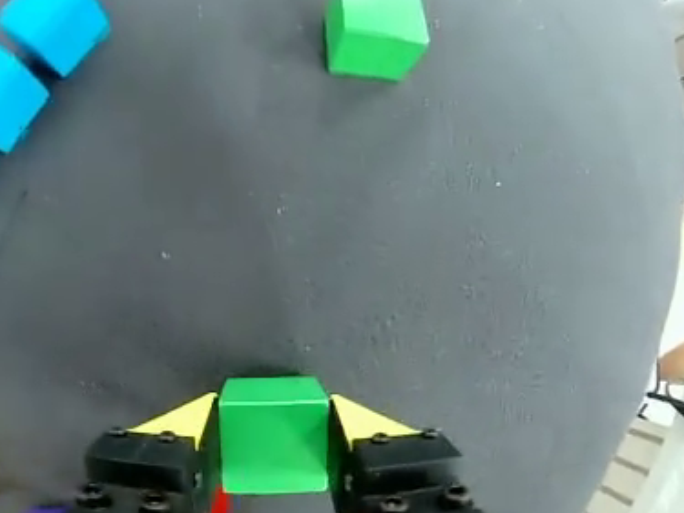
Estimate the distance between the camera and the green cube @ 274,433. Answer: 0.095 m
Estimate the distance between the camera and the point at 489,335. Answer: 0.146 m
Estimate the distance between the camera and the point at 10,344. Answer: 0.101 m
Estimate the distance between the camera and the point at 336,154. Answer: 0.135 m
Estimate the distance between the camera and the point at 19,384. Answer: 0.101 m
